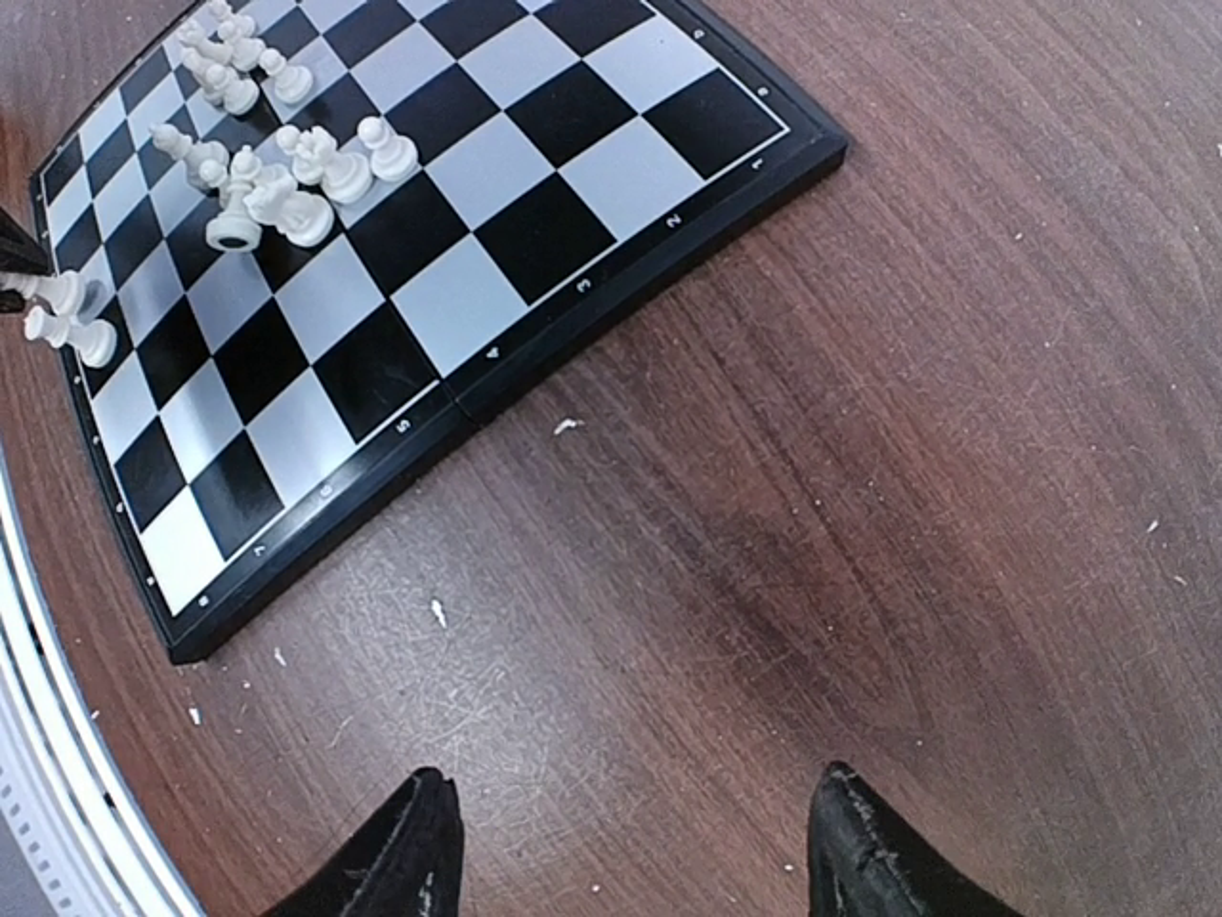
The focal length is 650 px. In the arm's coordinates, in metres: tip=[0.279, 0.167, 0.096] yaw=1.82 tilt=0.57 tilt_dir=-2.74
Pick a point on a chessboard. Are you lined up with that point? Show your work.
Chessboard: pixel (604, 142)
Going straight down, the gripper lands at: (660, 688)
Offset right in the picture ≈ -0.011 m
Offset up in the picture ≈ 0.161 m
Picture right, in the arm's axes = (cos(yaw), sin(yaw)) = (cos(1.82), sin(1.82)) = (-0.247, 0.969)
Picture up, in the arm's axes = (-sin(yaw), cos(yaw)) = (-0.969, -0.247)
Move = offset right × picture right + offset up × picture up = -0.011 × (-0.247, 0.969) + 0.161 × (-0.969, -0.247) = (-0.153, -0.050) m
Target = tip + move = (0.279, 0.167) + (-0.153, -0.050) = (0.126, 0.117) m
Length of the move = √((-0.153)² + (-0.050)²) = 0.161 m
Lined up (within 0.02 m)? 0.161 ≥ 0.02, so no
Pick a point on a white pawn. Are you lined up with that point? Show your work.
White pawn: pixel (396, 157)
Going straight down, the gripper lands at: (660, 688)
Offset right in the picture ≈ -0.077 m
Offset up in the picture ≈ 0.161 m
Picture right, in the arm's axes = (cos(yaw), sin(yaw)) = (cos(1.82), sin(1.82)) = (-0.247, 0.969)
Picture up, in the arm's axes = (-sin(yaw), cos(yaw)) = (-0.969, -0.247)
Move = offset right × picture right + offset up × picture up = -0.077 × (-0.247, 0.969) + 0.161 × (-0.969, -0.247) = (-0.137, -0.114) m
Target = tip + move = (0.279, 0.167) + (-0.137, -0.114) = (0.142, 0.053) m
Length of the move = √((-0.137)² + (-0.114)²) = 0.178 m
Lined up (within 0.02 m)? 0.178 ≥ 0.02, so no
